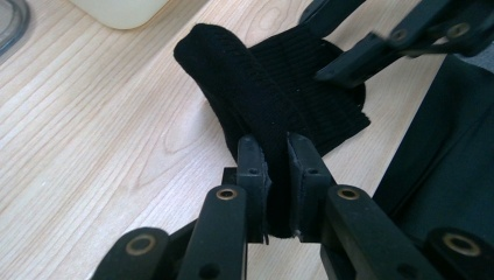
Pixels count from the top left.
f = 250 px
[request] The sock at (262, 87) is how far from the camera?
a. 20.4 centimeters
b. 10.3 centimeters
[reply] b.
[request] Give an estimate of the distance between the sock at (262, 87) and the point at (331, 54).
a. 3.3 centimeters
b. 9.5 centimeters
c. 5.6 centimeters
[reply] b.
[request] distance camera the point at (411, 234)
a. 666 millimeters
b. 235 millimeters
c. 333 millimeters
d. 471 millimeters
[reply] b.
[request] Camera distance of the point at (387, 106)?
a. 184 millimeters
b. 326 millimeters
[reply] a.
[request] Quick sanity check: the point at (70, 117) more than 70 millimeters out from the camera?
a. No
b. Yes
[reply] b.
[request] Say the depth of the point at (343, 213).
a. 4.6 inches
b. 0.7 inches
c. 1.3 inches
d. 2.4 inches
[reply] d.
